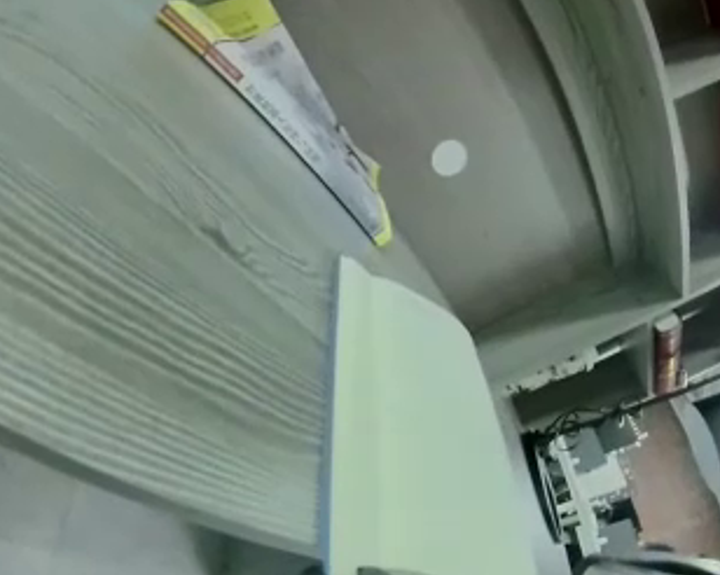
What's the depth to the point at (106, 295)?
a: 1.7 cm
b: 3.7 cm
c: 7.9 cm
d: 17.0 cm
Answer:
c
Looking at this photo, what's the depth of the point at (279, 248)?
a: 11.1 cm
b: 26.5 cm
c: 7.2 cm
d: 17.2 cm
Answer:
d
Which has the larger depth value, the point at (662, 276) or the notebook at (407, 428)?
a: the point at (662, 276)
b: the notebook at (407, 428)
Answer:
a
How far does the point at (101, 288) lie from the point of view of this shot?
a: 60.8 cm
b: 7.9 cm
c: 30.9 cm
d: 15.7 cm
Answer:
b
